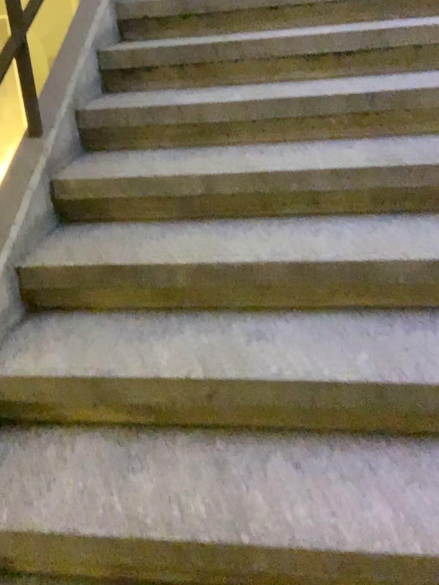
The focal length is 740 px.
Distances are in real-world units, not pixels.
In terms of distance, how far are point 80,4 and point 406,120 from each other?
134 cm

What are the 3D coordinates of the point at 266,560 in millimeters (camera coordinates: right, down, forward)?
(87, 503, 1446)

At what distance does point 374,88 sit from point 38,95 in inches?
43.5

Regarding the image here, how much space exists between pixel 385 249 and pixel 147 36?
4.73 feet

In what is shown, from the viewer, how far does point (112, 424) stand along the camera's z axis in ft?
5.84

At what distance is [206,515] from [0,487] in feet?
1.48

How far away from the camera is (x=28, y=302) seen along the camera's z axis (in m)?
2.04

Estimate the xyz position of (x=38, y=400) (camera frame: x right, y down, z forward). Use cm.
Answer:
(-43, 26, 179)

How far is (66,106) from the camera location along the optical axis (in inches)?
95.7

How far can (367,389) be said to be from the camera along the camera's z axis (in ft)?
5.50

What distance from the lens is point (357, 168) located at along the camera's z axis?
210cm

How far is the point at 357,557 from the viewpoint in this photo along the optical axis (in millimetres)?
1394

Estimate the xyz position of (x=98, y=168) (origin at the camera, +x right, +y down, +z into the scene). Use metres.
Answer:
(-0.37, -0.37, 2.21)

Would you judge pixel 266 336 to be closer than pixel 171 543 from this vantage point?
No

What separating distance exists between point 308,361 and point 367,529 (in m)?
0.40

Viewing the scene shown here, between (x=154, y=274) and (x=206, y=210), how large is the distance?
13.4 inches

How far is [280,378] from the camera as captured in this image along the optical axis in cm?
169

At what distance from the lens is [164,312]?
1954mm

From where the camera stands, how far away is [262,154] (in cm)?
216
